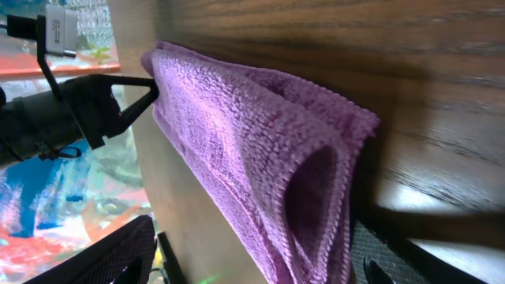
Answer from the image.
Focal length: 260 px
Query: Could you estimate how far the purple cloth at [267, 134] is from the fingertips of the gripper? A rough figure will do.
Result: About 4 cm straight-line.
